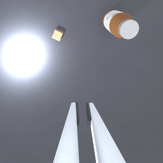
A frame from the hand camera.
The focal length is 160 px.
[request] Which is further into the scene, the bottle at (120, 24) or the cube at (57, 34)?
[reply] The farther one is the cube.
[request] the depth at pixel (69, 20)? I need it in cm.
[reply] The camera is 37.8 centimetres from pixel (69, 20).
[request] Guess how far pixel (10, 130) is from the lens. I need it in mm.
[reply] Estimated at 526 millimetres.
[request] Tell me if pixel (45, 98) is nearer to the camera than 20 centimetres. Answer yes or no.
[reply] no
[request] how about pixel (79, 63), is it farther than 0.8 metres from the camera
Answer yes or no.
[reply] no
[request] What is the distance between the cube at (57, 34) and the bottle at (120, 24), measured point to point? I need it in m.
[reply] About 0.162 metres.
